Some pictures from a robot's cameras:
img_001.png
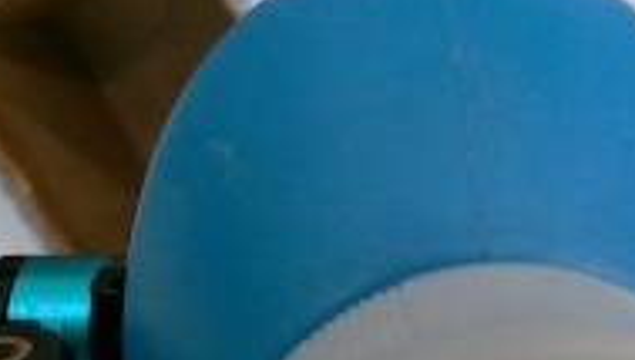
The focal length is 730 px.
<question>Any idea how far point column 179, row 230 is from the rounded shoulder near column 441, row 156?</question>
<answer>3.4 centimetres.</answer>
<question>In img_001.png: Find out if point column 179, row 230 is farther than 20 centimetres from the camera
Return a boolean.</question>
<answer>False</answer>
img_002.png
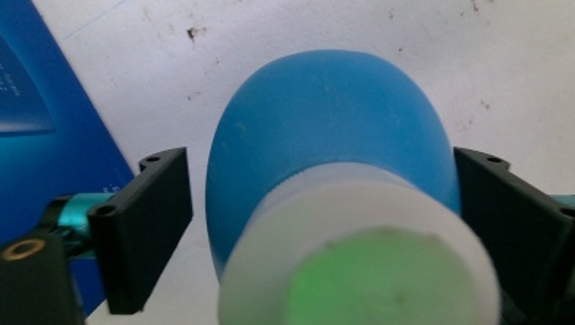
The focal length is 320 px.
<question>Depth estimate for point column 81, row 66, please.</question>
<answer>21.9 centimetres.</answer>
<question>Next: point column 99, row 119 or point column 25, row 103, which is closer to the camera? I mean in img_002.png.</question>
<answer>Point column 25, row 103.</answer>
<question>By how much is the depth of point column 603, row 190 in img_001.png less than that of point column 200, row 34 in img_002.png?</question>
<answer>12.6 centimetres.</answer>
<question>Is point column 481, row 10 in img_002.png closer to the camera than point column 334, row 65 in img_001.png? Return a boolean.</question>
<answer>False</answer>
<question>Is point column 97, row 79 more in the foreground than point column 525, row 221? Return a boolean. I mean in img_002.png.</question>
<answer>False</answer>
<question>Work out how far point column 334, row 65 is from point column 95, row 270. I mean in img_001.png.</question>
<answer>4.6 centimetres.</answer>
